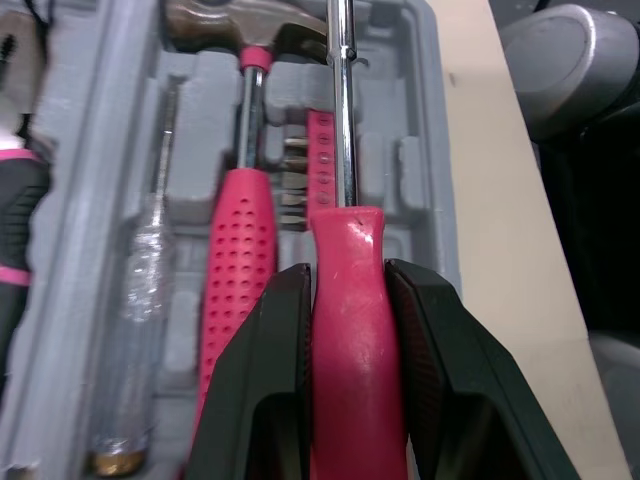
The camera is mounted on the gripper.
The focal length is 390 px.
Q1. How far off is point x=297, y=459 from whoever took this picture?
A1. 2.5 inches

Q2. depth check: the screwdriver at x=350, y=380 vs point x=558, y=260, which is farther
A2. point x=558, y=260

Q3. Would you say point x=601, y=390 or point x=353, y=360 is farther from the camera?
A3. point x=601, y=390

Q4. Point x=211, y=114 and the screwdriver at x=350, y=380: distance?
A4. 4.2 inches

